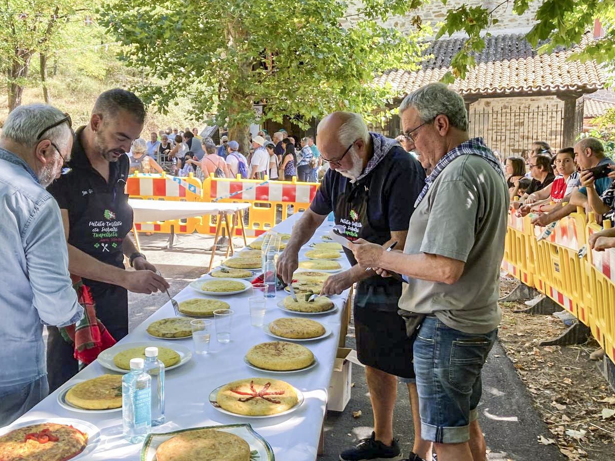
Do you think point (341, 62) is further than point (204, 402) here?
Yes

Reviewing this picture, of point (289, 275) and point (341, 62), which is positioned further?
point (341, 62)

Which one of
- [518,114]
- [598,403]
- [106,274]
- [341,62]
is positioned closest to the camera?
[106,274]

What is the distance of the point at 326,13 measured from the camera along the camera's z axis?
1094 cm

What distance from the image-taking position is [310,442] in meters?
1.77

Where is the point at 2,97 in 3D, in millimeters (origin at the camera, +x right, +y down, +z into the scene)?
(-19732, -8602, 37768)

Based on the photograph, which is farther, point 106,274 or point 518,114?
point 518,114

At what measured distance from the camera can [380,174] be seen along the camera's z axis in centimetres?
325

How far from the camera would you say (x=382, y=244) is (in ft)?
10.8

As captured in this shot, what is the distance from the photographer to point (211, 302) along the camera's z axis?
10.8 feet

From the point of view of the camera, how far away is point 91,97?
38.7 metres

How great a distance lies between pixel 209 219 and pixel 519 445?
8.01 meters

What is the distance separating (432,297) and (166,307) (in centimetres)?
155

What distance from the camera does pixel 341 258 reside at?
15.3 ft

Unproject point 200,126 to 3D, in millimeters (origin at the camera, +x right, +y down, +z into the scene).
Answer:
(-7121, -6876, 39292)

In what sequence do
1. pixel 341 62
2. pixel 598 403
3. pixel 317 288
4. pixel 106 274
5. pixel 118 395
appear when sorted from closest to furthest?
pixel 118 395
pixel 106 274
pixel 317 288
pixel 598 403
pixel 341 62

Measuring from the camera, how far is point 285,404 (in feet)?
6.48

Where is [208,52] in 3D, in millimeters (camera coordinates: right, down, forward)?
(-1888, -3392, 11378)

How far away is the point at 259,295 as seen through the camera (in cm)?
351

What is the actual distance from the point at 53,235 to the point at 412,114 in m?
1.47

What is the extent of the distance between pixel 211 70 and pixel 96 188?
9.27 m

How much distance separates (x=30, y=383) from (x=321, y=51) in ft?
32.4

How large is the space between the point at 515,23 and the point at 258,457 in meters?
27.0
